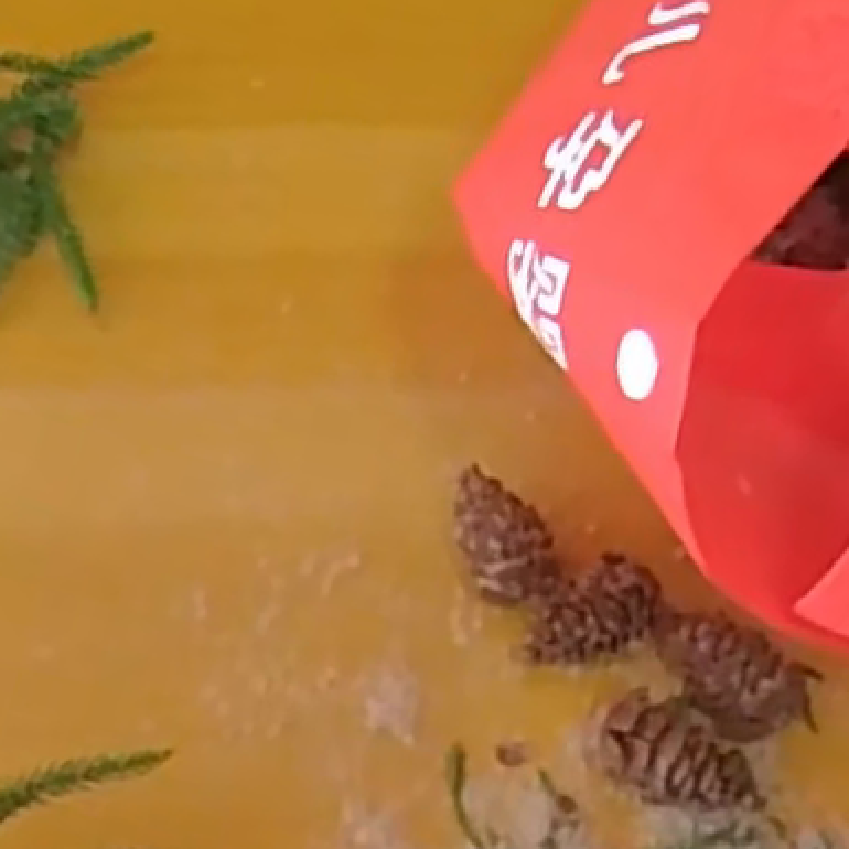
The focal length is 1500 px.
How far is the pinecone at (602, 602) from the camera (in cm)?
35.9
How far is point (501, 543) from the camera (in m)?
0.364
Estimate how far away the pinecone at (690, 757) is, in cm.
33.9
